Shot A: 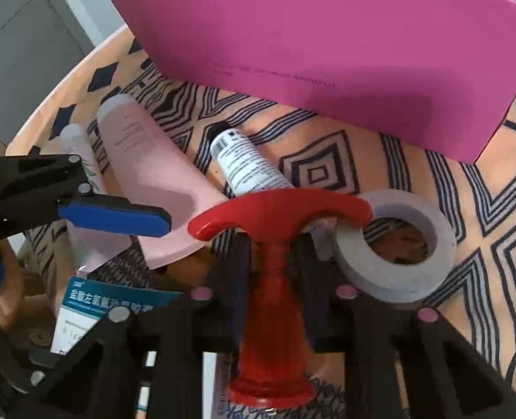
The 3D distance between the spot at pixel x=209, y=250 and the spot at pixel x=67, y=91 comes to 37.6 centimetres.
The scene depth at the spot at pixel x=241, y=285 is 8.6 centimetres.
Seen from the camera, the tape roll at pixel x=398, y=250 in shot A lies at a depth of 12.1 centimetres.
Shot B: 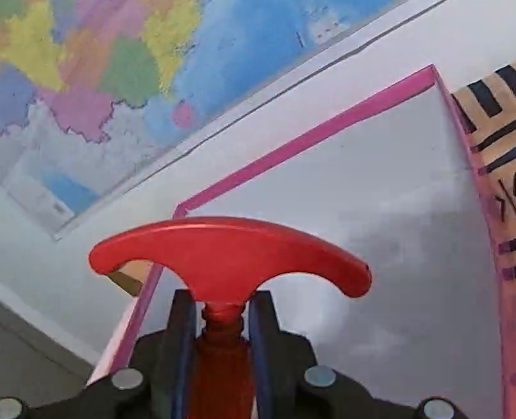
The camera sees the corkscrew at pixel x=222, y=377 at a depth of 10.8 centimetres.
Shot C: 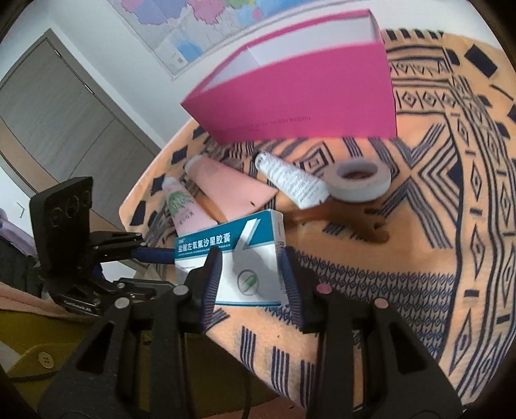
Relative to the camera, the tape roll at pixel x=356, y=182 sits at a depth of 13.1 centimetres.
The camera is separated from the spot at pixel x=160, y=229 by 28.9 centimetres.
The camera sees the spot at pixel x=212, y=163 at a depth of 26.6 centimetres.
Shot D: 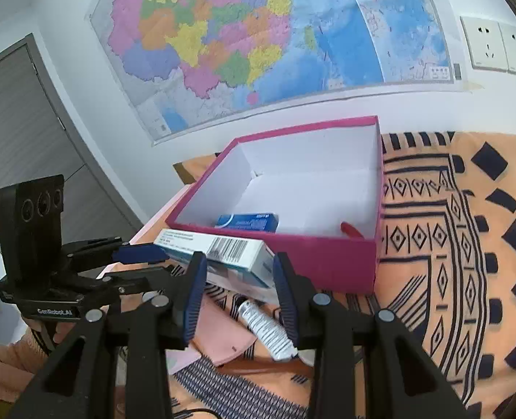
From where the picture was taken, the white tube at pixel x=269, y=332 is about 22.4 centimetres away.
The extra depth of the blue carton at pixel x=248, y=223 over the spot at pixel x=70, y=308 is 27.0 centimetres.
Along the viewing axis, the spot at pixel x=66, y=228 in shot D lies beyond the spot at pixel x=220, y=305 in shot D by 71.3 centimetres.
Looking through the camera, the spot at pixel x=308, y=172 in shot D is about 43.7 centimetres away.
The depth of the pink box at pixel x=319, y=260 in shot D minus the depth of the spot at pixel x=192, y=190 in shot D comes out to -15.6 centimetres.
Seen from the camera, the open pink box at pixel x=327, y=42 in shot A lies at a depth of 11.1 centimetres.
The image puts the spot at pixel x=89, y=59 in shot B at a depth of 38.7 centimetres.
